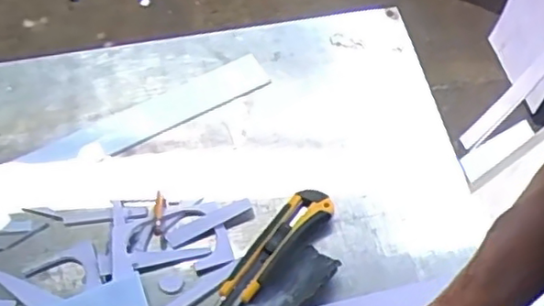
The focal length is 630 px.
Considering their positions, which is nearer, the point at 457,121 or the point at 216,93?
the point at 216,93

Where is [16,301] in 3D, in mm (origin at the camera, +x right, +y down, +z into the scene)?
(-237, 139, 598)

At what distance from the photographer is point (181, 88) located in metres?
0.750

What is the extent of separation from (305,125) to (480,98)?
1.113m

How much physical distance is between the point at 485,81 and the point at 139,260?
4.414 ft

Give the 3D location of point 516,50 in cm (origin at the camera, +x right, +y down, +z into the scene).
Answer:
(66.4, -27.7, 170.4)

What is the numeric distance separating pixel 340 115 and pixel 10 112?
0.382 m

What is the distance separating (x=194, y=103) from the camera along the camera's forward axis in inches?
28.49

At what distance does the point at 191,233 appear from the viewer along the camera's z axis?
623 mm

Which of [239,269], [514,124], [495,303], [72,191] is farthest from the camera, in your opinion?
[514,124]

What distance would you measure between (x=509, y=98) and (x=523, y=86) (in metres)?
0.041

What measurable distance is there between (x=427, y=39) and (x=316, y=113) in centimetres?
119.5

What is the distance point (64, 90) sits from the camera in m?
0.760

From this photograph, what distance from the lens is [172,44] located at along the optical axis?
31.21 inches

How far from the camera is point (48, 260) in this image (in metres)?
0.620

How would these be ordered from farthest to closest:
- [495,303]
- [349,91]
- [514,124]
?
[514,124], [349,91], [495,303]

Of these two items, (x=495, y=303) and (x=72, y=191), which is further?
(x=72, y=191)

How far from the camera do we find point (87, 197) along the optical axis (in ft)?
2.168

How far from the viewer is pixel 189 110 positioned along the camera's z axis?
72.2 centimetres

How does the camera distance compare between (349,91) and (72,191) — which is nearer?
(72,191)

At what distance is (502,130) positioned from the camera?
5.055 feet

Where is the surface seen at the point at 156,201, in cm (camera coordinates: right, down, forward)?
(-11.6, 4.8, 64.0)

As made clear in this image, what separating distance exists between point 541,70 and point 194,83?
40.33 inches
